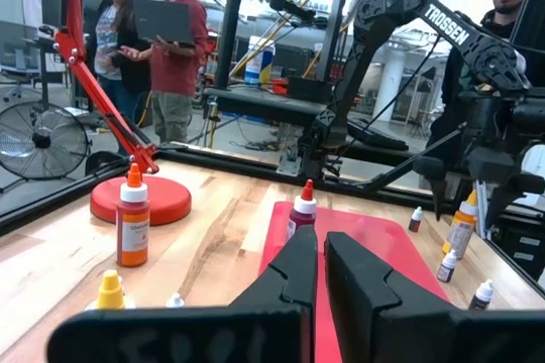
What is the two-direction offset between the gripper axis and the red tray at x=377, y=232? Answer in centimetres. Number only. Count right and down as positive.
(12.1, 19.3)
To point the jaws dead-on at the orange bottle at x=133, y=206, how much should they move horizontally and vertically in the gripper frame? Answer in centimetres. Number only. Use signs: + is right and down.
(-19.0, 9.1)
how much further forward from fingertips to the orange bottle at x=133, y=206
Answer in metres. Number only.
0.235
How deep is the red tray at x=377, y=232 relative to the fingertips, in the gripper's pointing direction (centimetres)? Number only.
36.5
